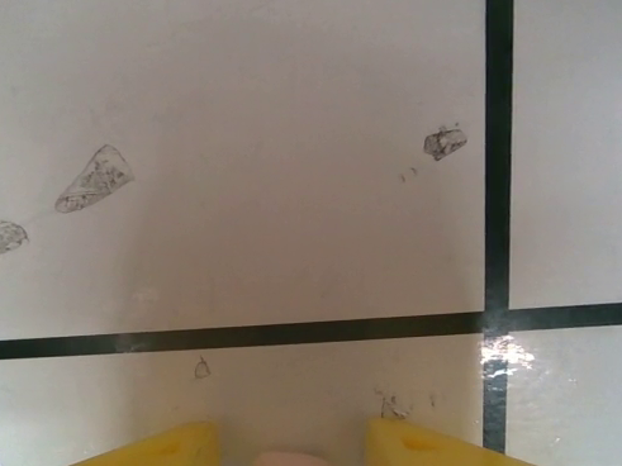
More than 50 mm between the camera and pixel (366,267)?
yes
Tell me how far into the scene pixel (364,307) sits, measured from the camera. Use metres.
0.086 m
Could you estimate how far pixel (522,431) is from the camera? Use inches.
3.5 in
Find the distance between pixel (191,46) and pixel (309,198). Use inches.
1.2 in
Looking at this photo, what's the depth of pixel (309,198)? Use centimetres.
8.2 cm
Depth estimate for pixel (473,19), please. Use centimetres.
7.5 cm
